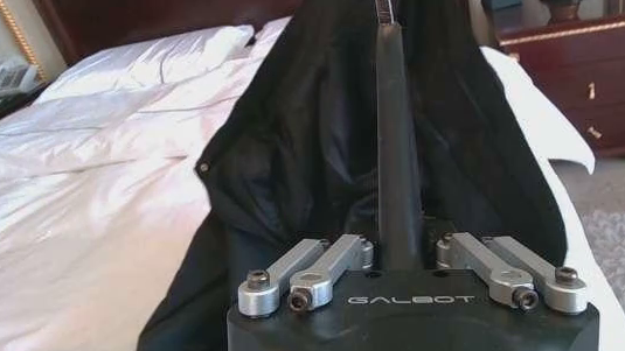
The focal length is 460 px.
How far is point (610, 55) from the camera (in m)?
1.514
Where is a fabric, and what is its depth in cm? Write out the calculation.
Position in the image: (179, 57)
Edge pixels: (52, 83), (245, 44)
Span in the image = √((245 - 52)² + (83 - 44)²) = 197 px
Physical span ≈ 79.5 cm
Distance = focal length × physical span / span in the image = 460 × 79.5 / 197 = 185.6 cm
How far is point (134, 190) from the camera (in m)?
1.021
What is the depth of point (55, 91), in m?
1.806
